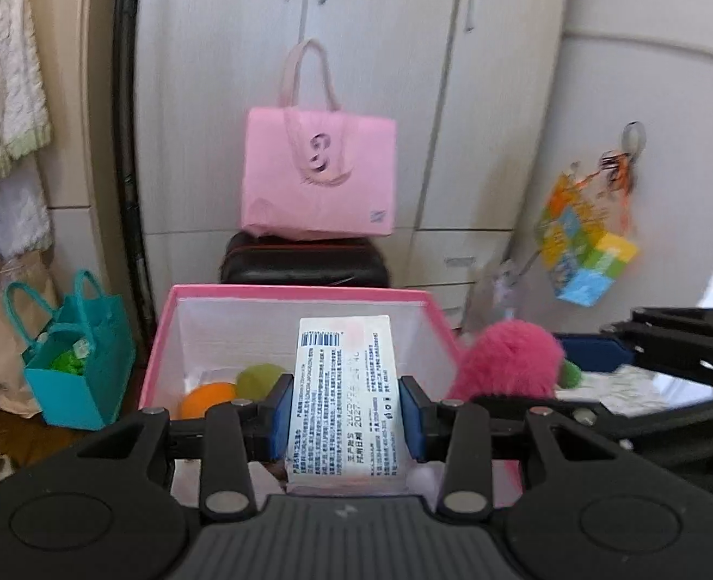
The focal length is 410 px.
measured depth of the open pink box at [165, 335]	24.5 centimeters
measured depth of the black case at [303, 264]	81.3 centimeters
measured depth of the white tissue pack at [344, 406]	12.8 centimeters
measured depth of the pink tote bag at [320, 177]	79.7 centimeters
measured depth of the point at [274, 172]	77.2 centimeters
